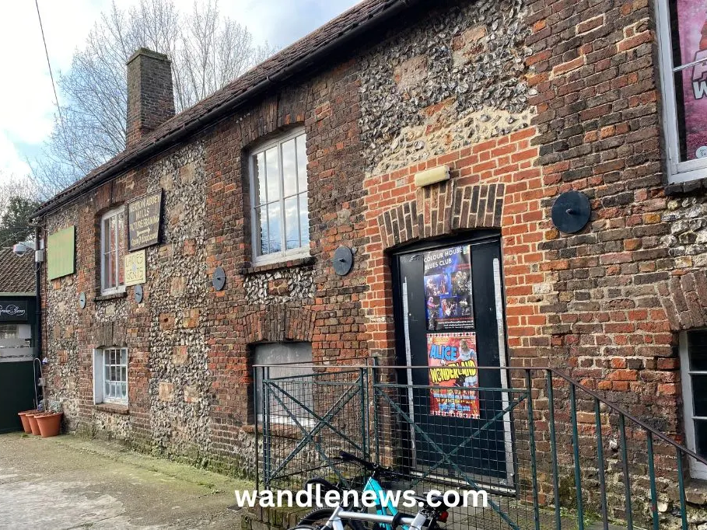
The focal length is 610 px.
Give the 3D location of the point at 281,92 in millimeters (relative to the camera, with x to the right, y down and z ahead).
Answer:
(-873, -2082, 7391)

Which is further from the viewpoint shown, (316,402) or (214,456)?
(214,456)

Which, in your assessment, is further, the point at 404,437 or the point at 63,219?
the point at 63,219

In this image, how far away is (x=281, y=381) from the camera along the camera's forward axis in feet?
21.8

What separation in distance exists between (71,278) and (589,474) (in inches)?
437

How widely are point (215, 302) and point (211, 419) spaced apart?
1.58 meters

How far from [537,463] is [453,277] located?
68.0 inches

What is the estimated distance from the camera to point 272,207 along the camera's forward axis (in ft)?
25.5

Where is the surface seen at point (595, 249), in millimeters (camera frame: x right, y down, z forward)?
(1784, -112, 4480)

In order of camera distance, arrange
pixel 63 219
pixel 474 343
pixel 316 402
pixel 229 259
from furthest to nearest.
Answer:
pixel 63 219
pixel 229 259
pixel 316 402
pixel 474 343

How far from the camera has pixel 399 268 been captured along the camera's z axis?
6.04m

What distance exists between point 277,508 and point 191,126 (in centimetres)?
545

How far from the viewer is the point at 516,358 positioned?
4.92 m

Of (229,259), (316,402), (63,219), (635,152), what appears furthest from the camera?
(63,219)

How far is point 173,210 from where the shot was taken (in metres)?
9.25

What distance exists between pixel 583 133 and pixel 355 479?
351 centimetres

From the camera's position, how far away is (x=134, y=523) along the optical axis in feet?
20.4

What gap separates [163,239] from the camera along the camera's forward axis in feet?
31.0

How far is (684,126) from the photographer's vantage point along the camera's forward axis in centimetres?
429

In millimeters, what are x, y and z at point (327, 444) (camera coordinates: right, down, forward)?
(-279, 1904, 6461)

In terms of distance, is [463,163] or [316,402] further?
[316,402]

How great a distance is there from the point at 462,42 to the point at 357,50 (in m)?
1.38

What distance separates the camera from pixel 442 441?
5.53 m
